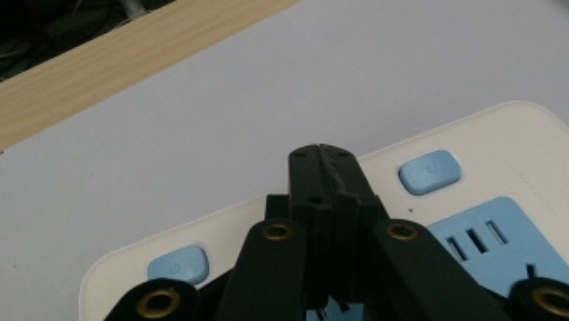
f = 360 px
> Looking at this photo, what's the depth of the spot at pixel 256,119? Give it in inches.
The spot at pixel 256,119 sits about 7.0 in away.
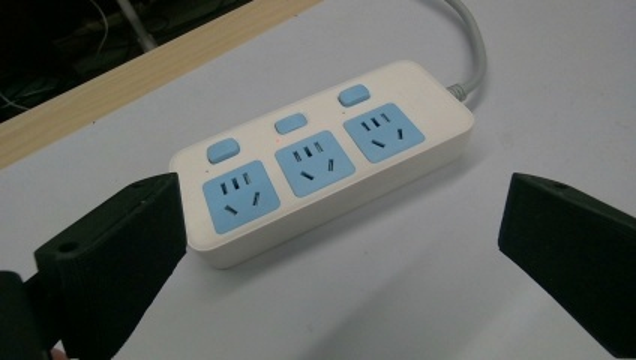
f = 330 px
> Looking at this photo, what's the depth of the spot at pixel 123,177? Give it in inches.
The spot at pixel 123,177 sits about 8.7 in away.
